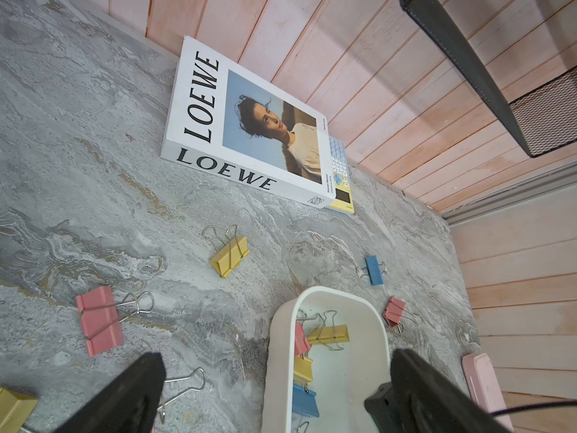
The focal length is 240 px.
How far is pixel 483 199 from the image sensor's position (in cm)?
72.8

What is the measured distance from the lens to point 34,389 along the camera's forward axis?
174 millimetres

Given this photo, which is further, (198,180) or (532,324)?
(532,324)

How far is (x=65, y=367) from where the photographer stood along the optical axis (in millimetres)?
188

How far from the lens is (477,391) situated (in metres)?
0.513

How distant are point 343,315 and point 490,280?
580mm

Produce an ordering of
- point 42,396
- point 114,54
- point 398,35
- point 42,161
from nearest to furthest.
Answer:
point 42,396
point 42,161
point 114,54
point 398,35

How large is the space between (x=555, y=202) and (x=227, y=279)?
81.0 cm

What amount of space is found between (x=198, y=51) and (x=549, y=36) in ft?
1.712

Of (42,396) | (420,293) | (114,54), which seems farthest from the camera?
(420,293)

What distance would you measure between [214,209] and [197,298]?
0.108 meters

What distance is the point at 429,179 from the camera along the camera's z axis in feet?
2.178

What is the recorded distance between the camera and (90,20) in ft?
1.006

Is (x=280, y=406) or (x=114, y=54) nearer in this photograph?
(x=280, y=406)

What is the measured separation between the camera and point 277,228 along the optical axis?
1.204ft

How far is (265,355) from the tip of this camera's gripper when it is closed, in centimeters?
22.3

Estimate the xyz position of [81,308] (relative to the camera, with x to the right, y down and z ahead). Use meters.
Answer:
(-0.180, 0.074, 0.200)

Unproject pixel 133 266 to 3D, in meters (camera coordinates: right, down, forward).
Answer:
(-0.160, 0.048, 0.240)

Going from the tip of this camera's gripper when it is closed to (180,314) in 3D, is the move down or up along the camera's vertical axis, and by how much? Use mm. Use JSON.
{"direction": "down", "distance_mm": 45}

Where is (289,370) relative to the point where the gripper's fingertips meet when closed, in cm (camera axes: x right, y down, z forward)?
(0.5, 8.7, 13.8)

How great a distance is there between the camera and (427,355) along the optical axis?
1.562ft

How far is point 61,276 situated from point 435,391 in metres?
0.279

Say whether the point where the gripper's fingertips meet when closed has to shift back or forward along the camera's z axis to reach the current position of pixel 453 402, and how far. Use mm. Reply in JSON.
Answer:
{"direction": "back", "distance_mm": 28}

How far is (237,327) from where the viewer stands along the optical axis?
28.1cm

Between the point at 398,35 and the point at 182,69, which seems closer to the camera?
the point at 182,69

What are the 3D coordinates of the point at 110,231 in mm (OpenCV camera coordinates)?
(-182, 14, 239)

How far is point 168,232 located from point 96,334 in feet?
0.359
